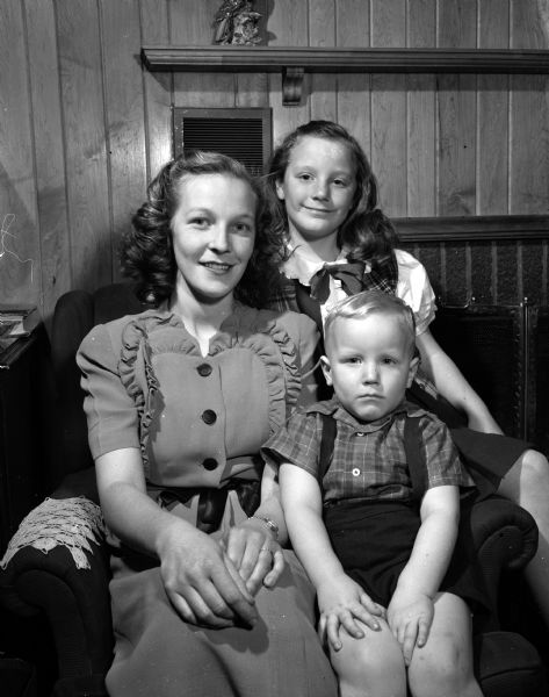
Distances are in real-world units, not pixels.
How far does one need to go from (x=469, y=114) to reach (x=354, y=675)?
2.15 m

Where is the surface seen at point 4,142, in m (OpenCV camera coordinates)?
(-0.87, -0.66, 2.55)

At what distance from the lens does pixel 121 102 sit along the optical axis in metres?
2.61

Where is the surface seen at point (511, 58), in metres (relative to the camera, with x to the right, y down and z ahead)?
(0.81, -0.99, 2.73)

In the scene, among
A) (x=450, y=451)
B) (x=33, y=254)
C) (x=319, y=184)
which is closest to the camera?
(x=450, y=451)

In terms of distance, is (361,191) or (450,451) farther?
(361,191)

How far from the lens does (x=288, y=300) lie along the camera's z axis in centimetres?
214

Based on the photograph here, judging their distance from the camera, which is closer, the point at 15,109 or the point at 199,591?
the point at 199,591

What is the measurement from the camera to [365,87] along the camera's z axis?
275 centimetres

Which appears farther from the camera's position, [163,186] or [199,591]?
[163,186]

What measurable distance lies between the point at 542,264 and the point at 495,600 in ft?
5.83

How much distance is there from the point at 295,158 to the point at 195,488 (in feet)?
3.47

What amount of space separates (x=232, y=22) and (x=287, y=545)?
1746 millimetres

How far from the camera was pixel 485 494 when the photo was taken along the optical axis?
5.39ft

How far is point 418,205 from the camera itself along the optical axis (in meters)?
2.86

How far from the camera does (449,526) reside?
4.76 ft

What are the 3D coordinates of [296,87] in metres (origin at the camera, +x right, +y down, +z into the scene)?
(0.07, -0.87, 2.66)

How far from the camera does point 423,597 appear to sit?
1347 millimetres

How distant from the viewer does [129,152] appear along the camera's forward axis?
8.68 feet

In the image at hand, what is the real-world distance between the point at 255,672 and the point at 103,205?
1.80 meters

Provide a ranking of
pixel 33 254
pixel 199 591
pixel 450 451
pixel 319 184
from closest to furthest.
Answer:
pixel 199 591 → pixel 450 451 → pixel 319 184 → pixel 33 254

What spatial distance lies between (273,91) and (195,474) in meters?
1.56

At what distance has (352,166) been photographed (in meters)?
2.24
